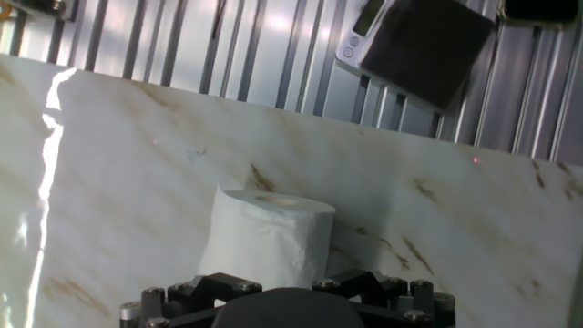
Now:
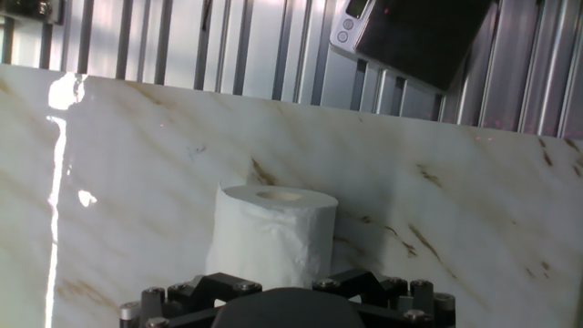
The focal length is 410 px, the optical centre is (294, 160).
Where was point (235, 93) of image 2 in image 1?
[239, 99]
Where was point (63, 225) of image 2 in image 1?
[53, 221]
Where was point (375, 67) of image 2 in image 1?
[377, 84]
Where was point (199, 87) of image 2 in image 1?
[205, 92]
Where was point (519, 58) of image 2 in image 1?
[515, 84]
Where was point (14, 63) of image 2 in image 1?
[21, 55]
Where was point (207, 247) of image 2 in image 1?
[200, 251]
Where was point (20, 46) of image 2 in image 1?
[29, 40]
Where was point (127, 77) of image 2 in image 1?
[133, 77]
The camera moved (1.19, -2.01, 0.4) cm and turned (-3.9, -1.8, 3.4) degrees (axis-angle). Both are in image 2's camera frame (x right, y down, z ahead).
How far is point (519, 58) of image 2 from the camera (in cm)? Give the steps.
Match in image 1: (515, 84)
Lens distortion: small
Corrected for the turn = (515, 84) rotated by (3.9, 1.8, -3.4) degrees = (530, 39)
Disparity in y = 39 - 58 = -19 px
Pixels from centre = 39 - 160 = -121 px
Depth = (focal length * move down - pixels from centre * move ahead) / disparity = (410 * (-2.01) - (-121) * 0.4) / (-19) = (-824.1 - (-48.4)) / (-19) = -775.7 / (-19) = 40.8 cm
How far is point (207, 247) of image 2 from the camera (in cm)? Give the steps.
Match in image 1: (200, 251)
Lens distortion: small
Corrected for the turn = (200, 251) rotated by (3.9, 1.8, -3.4) degrees = (219, 227)
Disparity in y = 227 - 247 = -20 px
Pixels from centre = 227 - 160 = 67 px
Depth = (focal length * move down - pixels from centre * move ahead) / disparity = (410 * (-2.01) - 67 * 0.4) / (-20) = (-824.1 - 26.8) / (-20) = -850.9 / (-20) = 42.5 cm
